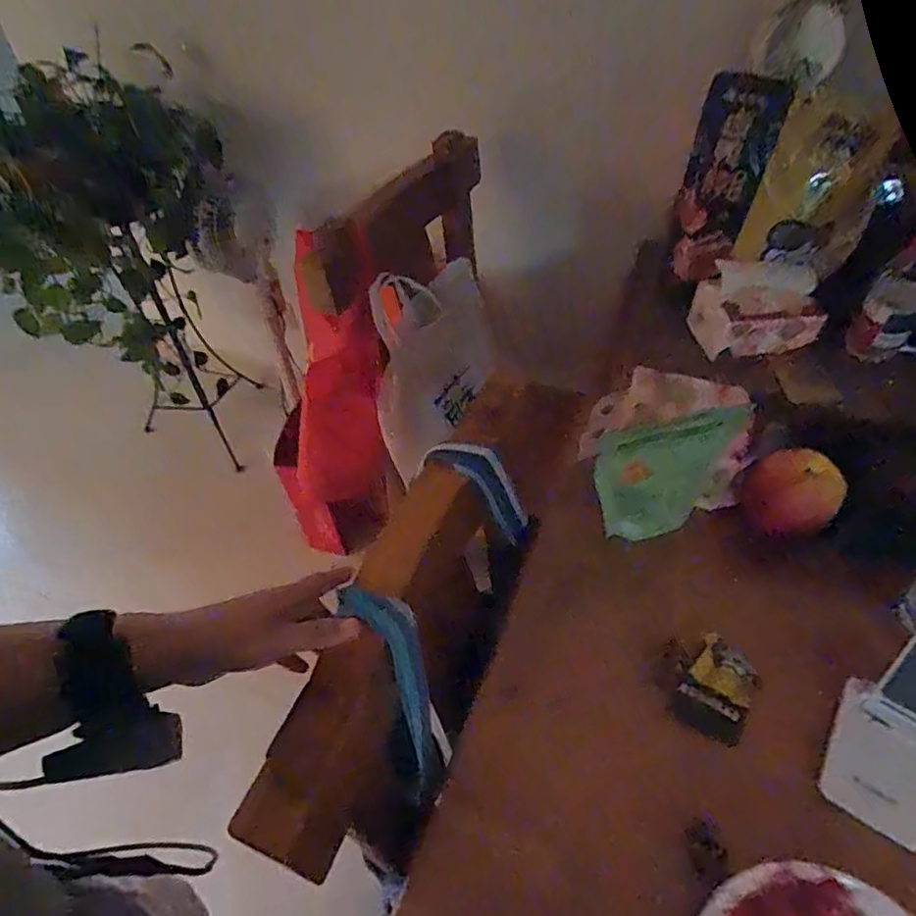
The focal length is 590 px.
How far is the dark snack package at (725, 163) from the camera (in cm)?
72.4
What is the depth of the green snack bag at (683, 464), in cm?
64.8
